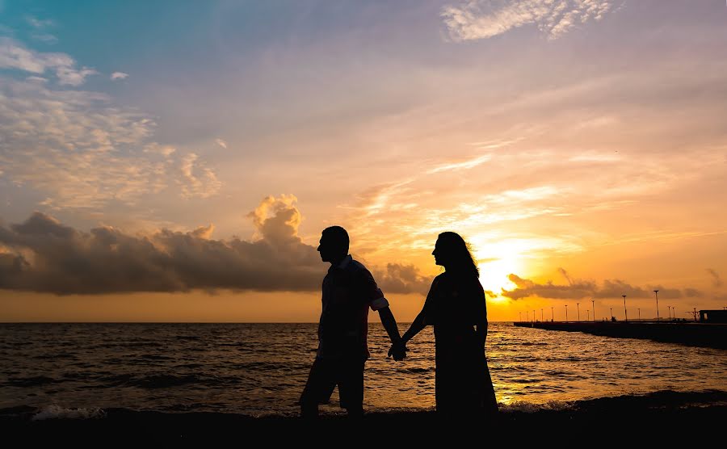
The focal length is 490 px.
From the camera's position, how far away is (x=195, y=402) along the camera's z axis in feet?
47.9

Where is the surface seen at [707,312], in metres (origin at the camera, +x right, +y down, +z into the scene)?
(54.21, 13.82, 77.81)

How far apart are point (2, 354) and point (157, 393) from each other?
2784cm

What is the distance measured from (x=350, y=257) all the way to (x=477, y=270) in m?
1.26

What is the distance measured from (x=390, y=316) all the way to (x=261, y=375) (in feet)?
61.4

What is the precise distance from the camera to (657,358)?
29484 mm

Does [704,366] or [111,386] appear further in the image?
[704,366]

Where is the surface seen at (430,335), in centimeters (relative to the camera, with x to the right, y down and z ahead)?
(1089, 1794, 7969)

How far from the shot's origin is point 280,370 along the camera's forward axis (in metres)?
23.9

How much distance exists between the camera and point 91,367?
25.8 meters

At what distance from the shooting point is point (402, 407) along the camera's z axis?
38.8ft

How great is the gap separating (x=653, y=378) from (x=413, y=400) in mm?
10278

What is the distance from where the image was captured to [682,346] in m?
45.4

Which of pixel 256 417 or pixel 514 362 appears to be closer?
pixel 256 417

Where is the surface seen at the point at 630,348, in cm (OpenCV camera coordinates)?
(2281, 1060, 4216)

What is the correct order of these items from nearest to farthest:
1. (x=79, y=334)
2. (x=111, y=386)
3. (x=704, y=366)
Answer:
(x=111, y=386) → (x=704, y=366) → (x=79, y=334)

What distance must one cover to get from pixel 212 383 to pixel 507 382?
1134cm

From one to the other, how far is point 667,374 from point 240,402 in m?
16.3

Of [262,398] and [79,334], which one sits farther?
[79,334]

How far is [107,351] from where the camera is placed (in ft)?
122

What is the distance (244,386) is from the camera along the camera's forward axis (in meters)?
18.3

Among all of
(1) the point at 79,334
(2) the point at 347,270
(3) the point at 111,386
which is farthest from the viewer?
(1) the point at 79,334

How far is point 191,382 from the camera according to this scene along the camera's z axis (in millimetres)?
19625
